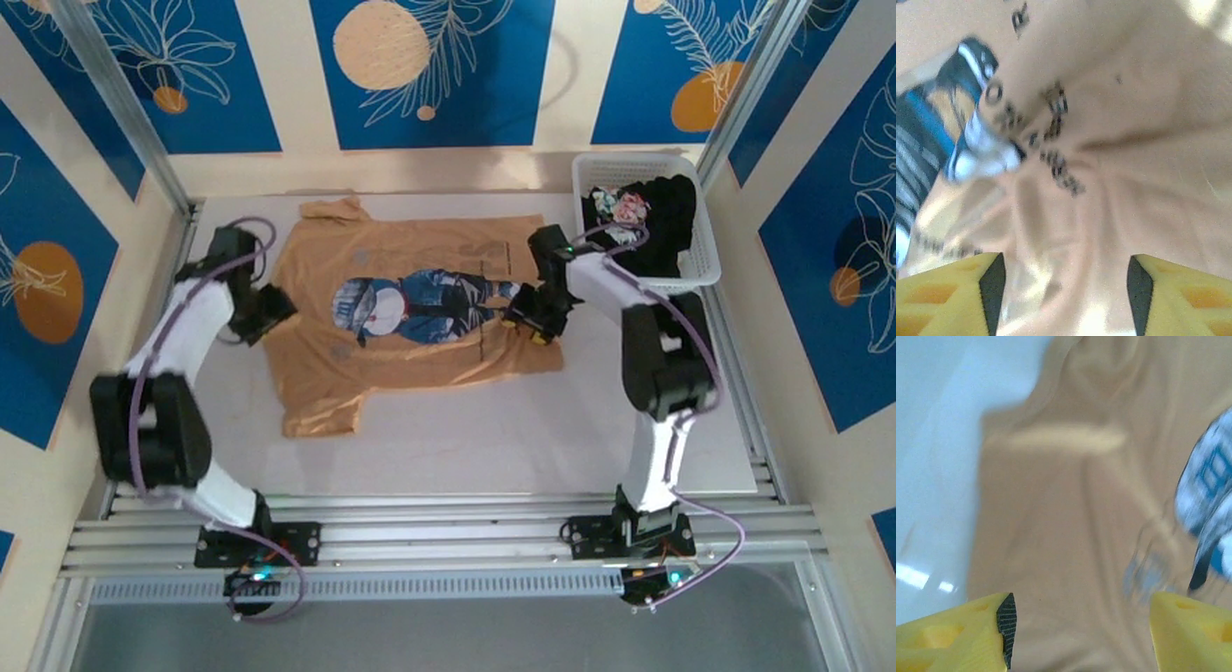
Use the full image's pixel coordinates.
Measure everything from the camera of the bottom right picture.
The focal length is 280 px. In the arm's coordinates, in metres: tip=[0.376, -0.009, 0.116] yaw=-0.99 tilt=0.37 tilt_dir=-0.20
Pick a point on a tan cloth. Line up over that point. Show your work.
Tan cloth: pixel (1064, 547)
Going straight down, the gripper lands at: (1042, 527)
Error right in the picture ≈ 0.016 m
Error up in the picture ≈ -0.016 m
Picture right, in the arm's axes = (cos(yaw), sin(yaw)) = (cos(-0.99), sin(-0.99)) = (0.549, -0.836)
Picture up, in the arm's axes = (-sin(yaw), cos(yaw)) = (0.836, 0.549)
Move = error right × picture right + error up × picture up = 0.016 × (0.549, -0.836) + (-0.016) × (0.836, 0.549) = (-0.005, -0.022) m
New position = tip + move = (0.376, -0.009) + (-0.005, -0.022) = (0.371, -0.031) m
Length of the move = √((-0.005)² + (-0.022)²) = 0.023 m
Lined up to begin with (within 0.02 m)? 0.023 ≥ 0.02, so no
